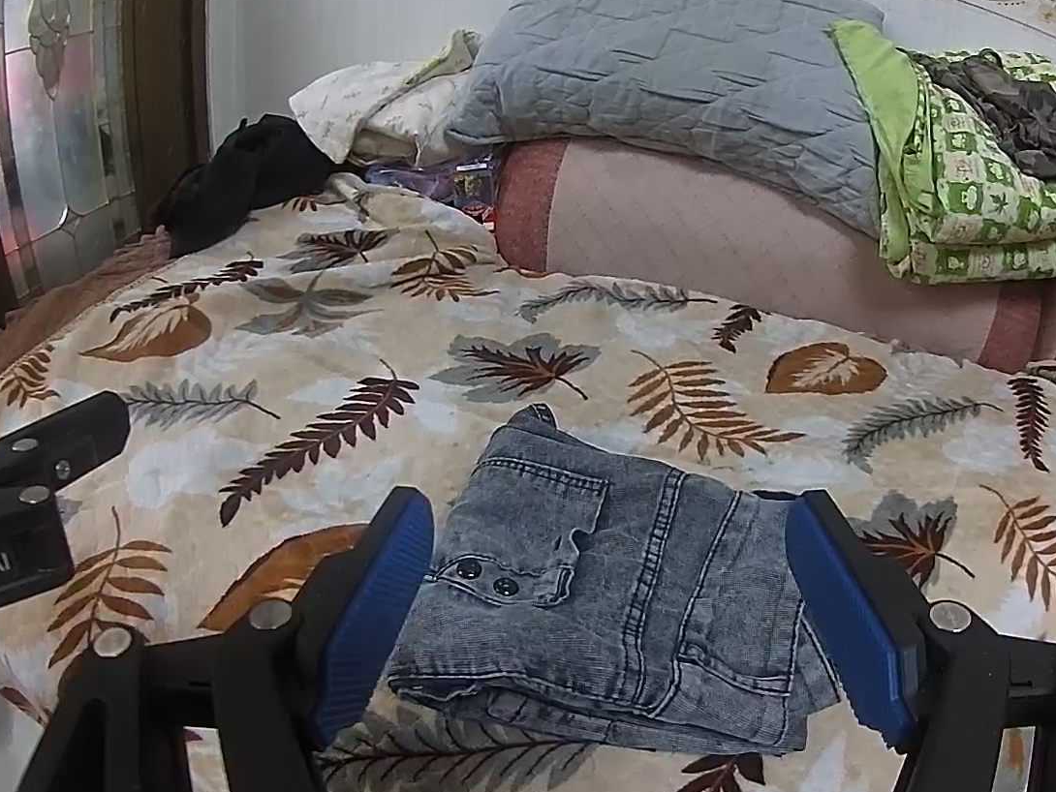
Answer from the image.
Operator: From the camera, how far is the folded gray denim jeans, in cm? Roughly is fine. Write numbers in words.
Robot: thirty-one centimetres
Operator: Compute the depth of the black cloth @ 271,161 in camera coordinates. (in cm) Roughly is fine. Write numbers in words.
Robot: eighty centimetres
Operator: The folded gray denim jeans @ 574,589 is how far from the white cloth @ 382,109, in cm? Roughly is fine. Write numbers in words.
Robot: seventy-six centimetres
